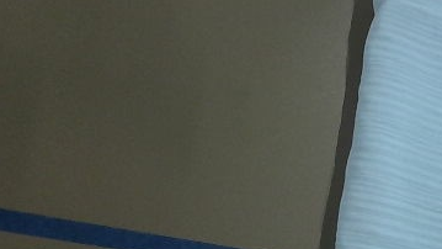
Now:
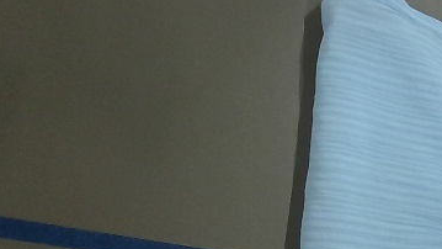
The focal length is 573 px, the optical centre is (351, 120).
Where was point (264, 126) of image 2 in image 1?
[309, 102]
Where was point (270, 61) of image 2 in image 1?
[319, 36]
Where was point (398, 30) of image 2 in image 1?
out of view
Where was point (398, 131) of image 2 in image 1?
out of view
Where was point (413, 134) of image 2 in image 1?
out of view
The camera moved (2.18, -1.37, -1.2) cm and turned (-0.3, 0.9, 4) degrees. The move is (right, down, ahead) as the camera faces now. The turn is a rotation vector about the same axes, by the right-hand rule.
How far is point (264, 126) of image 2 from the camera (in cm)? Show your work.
In image 1: (309, 102)
Lens distortion: small
Corrected for the turn = (309, 102) rotated by (0.3, -0.9, -4) degrees = (299, 102)
Disparity in x = 299 - 264 = 35 px
Pixels from centre = 299 - 351 = -52 px
Depth = (focal length * move right - pixels from centre * move ahead) / disparity = (573 * 2.18 - (-52) * (-1.2)) / 35 = (1249.14 - 62.4) / 35 = 1186.74 / 35 = 33.9 cm
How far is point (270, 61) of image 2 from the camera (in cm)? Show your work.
In image 1: (319, 36)
Lens distortion: small
Corrected for the turn = (319, 36) rotated by (0.3, -0.9, -4) degrees = (304, 36)
Disparity in x = 304 - 270 = 34 px
Pixels from centre = 304 - 351 = -47 px
Depth = (focal length * move right - pixels from centre * move ahead) / disparity = (573 * 2.18 - (-47) * (-1.2)) / 34 = (1249.14 - 56.4) / 34 = 1192.74 / 34 = 35.1 cm
